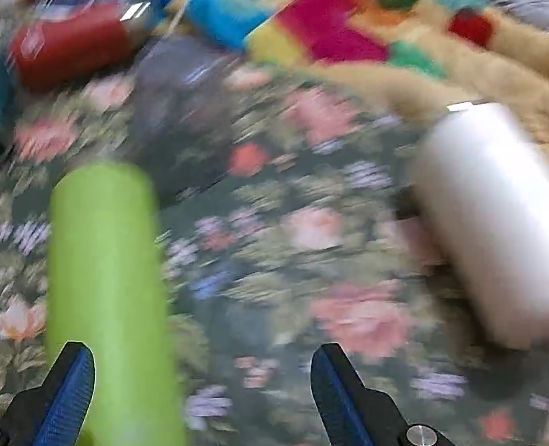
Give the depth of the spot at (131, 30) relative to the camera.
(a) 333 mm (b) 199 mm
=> a
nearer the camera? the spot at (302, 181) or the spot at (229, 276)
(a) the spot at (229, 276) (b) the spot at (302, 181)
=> a
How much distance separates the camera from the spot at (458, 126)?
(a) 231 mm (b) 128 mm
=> a
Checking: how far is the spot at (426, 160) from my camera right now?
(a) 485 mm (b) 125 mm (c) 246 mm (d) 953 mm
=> c
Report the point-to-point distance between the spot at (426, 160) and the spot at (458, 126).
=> 30 mm
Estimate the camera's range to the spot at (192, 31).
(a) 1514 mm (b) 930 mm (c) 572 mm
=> c
